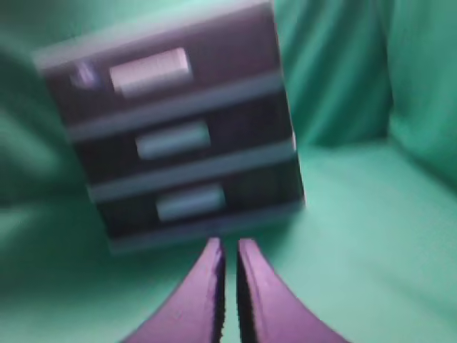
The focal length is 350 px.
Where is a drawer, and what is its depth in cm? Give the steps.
Location: (151, 71)
Endpoints: (48, 88), (276, 43)
Apparent size = sqrt((276 - 48)^2 + (88 - 43)^2) = 232 px
Physical size ≈ 31.8 cm
Distance = focal length * physical size / apparent size = 350 * 31.8 / 232 = 48.0 cm
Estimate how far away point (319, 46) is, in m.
0.64
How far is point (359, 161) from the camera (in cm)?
61.9
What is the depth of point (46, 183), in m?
0.85
